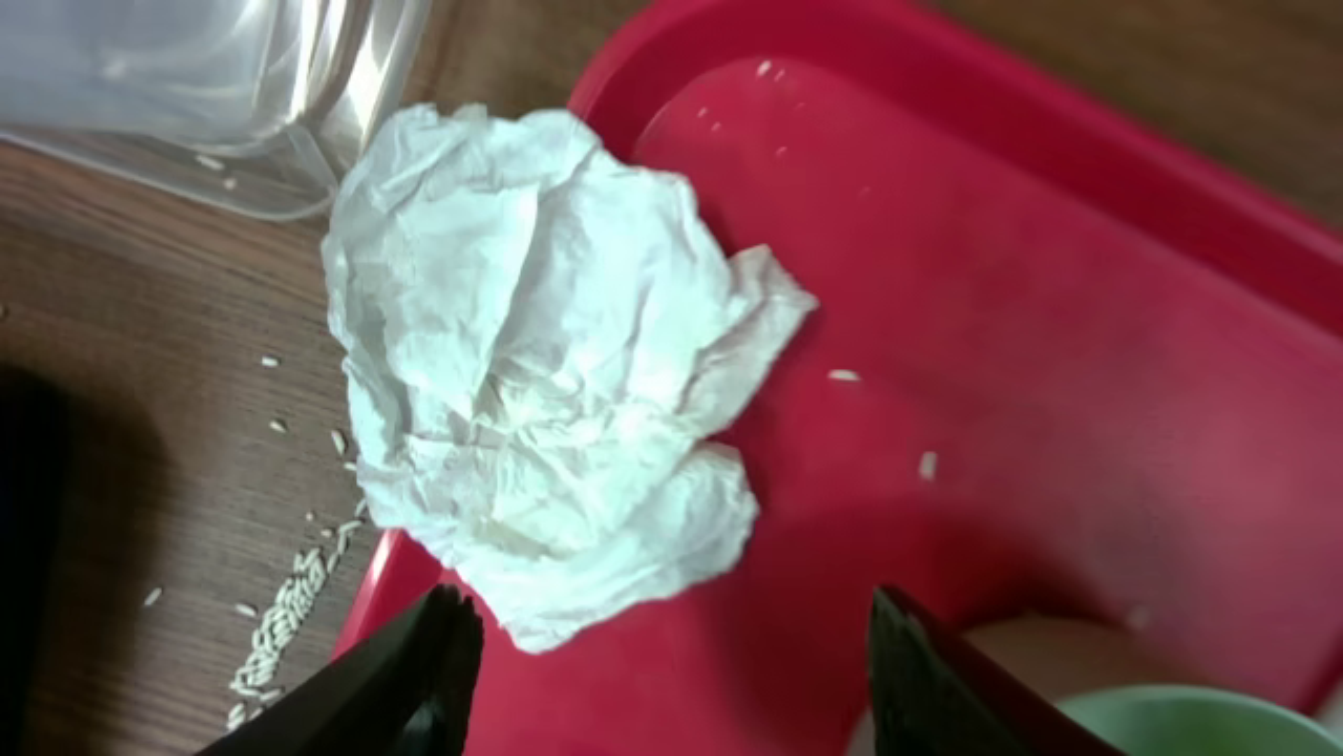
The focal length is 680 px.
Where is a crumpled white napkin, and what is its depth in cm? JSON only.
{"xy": [544, 360], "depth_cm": 14.3}
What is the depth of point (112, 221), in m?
0.161
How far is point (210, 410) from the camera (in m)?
0.171
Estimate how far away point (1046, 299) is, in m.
0.160
